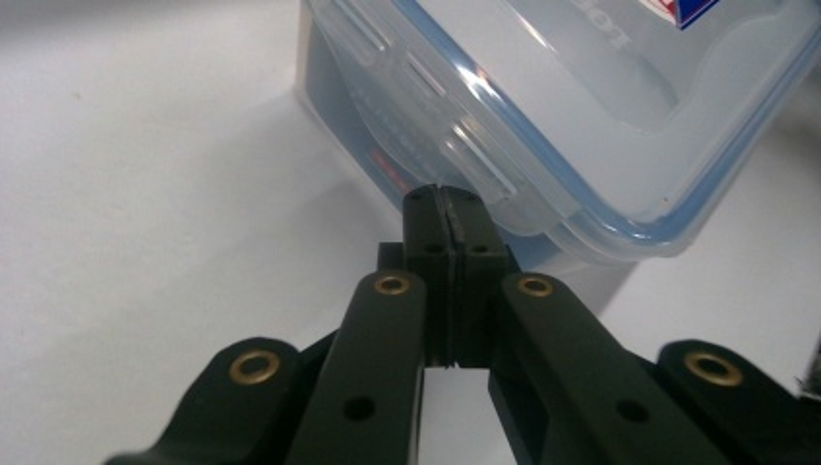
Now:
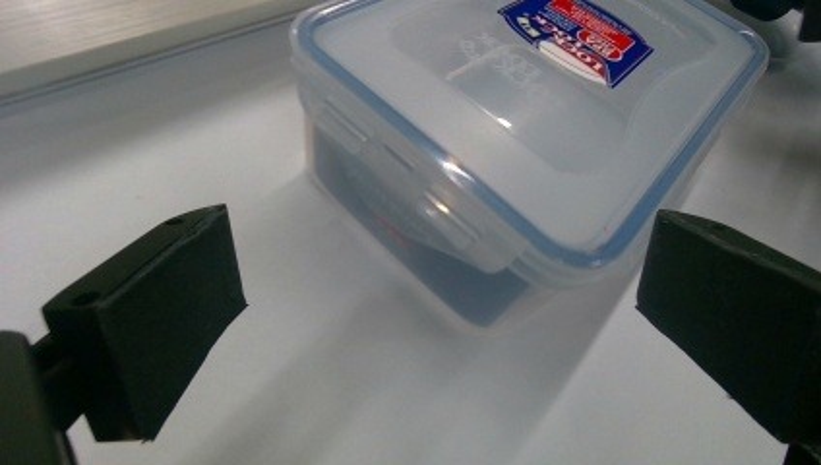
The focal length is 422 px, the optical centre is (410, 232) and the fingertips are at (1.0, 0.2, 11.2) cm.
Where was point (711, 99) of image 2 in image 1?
[781, 65]
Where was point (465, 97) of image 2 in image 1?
[510, 9]
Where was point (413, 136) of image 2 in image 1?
[446, 49]
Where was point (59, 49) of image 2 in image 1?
out of view
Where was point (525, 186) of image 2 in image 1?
[578, 135]
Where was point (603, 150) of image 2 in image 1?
[664, 105]
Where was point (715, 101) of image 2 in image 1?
[785, 68]
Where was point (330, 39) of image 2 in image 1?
out of view
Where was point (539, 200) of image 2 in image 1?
[591, 155]
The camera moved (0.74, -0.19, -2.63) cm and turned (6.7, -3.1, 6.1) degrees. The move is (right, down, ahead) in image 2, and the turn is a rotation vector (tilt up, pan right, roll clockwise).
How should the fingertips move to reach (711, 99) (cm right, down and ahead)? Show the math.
Match in image 1: (781, 65)
Lens distortion: small
Corrected for the turn = (781, 65) rotated by (-6.7, 3.1, -6.1) degrees = (788, 74)
Disparity in x = 788 − 711 = 77 px
Pixels from centre = 788 − 410 = 378 px
Depth = (focal length × move right − pixels from centre × move ahead) ÷ disparity = (422 × 0.74 − 378 × (-2.63)) ÷ 77 = (312.28 − (-994.14)) ÷ 77 = 1306.42 ÷ 77 = 17.0 cm
Right of the camera ≈ 12.3 cm
Down from the camera ≈ -5.4 cm
From the fingertips = (right, down, depth) − fingertips = (12.3, -5.4, 17.0) − (1.0, 0.2, 11.2) = (11.3, -5.6, 5.8) cm
Between the fingers? no
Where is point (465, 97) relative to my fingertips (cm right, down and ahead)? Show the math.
Match in image 1: (510, 9)
Lens distortion: small
Corrected for the turn = (510, 9) rotated by (-6.7, 3.1, -6.1) degrees = (507, 56)
Disparity in x = 507 − 465 = 42 px
Pixels from centre = 507 − 410 = 97 px
Depth = (focal length × move right − pixels from centre × move ahead) ÷ disparity = (422 × 0.74 − 97 × (-2.63)) ÷ 42 = (312.28 − (-255.11)) ÷ 42 = 567.39 ÷ 42 = 13.5 cm
Right of the camera = (x − centre x) × depth ÷ focal length = (465 − 410) × 13.5 ÷ 422 = 1.8 cm
Down from the camera = (y − centre y) × depth ÷ focal length = (97 − 232) × 13.5 ÷ 422 = -4.3 cm
From the fingertips = (right, down, depth) − fingertips = (1.8, -4.3, 13.5) − (1.0, 0.2, 11.2) = (0.8, -4.5, 2.3) cm
Between the fingers? no
